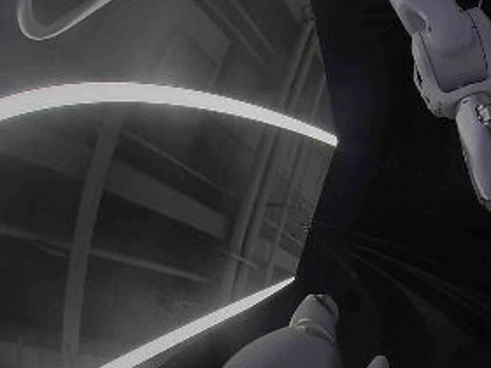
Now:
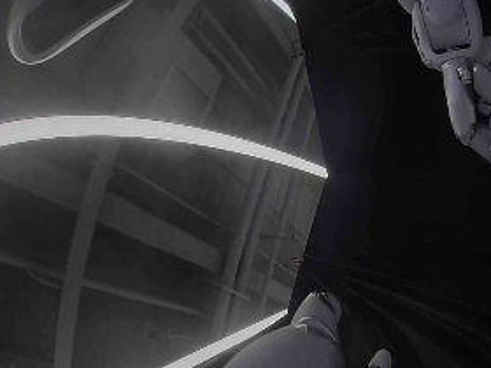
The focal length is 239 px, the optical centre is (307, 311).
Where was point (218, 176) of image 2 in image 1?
[225, 142]
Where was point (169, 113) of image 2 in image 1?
[175, 79]
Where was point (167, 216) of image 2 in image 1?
[174, 183]
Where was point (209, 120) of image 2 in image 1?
[217, 85]
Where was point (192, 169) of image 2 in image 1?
[199, 135]
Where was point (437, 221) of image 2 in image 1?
[448, 193]
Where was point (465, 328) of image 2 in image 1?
[472, 301]
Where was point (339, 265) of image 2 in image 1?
[348, 232]
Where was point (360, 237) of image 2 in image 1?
[369, 205]
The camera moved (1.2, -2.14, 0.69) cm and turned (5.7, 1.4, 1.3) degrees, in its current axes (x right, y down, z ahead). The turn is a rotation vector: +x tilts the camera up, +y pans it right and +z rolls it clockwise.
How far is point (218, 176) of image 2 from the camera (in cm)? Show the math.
Same point in image 1: (225, 142)
Lens distortion: too large to triangulate
Depth by eye ≈ 235.6 cm
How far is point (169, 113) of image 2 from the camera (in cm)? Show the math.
Same point in image 1: (175, 79)
Lens distortion: too large to triangulate
Depth by eye ≈ 170.8 cm
